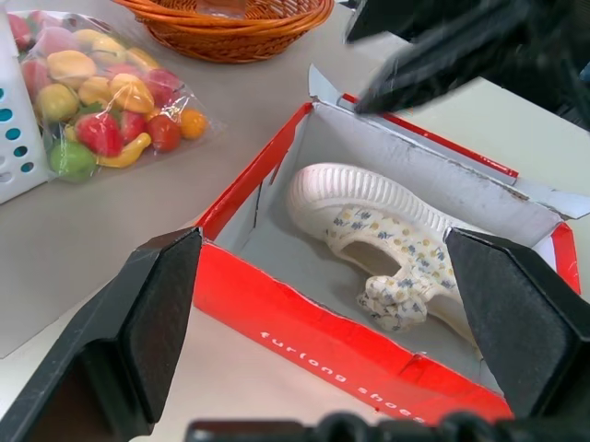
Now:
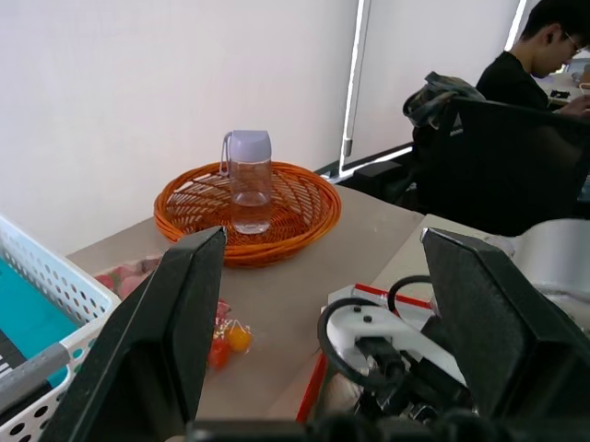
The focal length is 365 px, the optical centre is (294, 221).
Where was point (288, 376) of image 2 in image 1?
hidden
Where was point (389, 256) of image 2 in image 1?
hidden
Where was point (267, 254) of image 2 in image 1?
[238, 34]
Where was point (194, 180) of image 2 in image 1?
out of view
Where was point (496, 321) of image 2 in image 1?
on the gripper
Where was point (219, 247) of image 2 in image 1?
on the gripper
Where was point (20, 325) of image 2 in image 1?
out of view
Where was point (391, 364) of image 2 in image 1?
moved
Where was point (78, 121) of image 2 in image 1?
out of view
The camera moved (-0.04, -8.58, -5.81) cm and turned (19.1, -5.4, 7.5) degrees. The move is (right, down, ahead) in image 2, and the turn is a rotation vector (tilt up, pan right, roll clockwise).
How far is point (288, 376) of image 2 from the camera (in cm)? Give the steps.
In image 1: hidden, so can't triangulate
Depth by eye ≈ 33.0 cm
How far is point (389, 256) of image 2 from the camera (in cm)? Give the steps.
In image 1: hidden, so can't triangulate
Depth by eye ≈ 51.6 cm
